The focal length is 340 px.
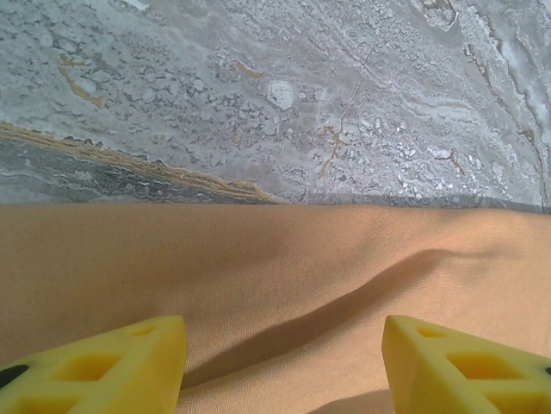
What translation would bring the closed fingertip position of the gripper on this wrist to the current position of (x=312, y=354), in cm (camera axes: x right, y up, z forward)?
(1.0, -1.8, 2.9)

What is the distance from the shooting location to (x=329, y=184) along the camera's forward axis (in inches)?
5.11

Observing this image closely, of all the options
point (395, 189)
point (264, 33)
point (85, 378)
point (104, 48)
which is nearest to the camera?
point (85, 378)

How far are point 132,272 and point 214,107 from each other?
5.8 cm

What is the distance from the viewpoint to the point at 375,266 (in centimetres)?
13.5

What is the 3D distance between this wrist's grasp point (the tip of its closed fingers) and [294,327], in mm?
28

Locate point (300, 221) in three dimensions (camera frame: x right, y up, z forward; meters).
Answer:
(0.008, -0.005, 0.121)

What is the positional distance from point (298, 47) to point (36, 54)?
0.081m

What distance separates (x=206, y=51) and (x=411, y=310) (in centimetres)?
12.7

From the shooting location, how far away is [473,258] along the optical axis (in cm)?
16.0

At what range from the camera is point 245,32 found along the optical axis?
115 millimetres

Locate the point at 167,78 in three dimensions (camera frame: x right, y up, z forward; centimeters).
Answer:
(-3.5, 4.0, 10.4)

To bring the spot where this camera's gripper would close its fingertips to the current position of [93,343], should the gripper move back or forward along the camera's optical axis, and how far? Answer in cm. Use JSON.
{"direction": "back", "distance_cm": 1.9}

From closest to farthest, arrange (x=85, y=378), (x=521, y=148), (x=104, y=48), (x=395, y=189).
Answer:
(x=85, y=378) → (x=104, y=48) → (x=395, y=189) → (x=521, y=148)

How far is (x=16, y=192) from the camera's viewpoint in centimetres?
8.9

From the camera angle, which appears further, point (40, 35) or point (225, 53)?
point (225, 53)

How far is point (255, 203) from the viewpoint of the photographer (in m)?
0.117

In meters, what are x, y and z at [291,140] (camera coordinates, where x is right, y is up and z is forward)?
(0.004, 0.024, 0.123)

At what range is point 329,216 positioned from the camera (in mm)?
126

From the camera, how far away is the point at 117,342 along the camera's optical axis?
74 mm

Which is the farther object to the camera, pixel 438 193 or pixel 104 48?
pixel 438 193

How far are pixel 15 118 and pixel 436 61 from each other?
161 millimetres

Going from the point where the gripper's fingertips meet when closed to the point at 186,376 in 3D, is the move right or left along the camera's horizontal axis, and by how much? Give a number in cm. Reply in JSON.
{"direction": "left", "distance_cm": 3.1}

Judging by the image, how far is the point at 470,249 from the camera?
0.159m

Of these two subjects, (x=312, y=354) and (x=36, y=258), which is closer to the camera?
(x=36, y=258)

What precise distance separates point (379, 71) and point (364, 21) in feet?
0.067

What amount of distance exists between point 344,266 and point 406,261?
0.107 feet
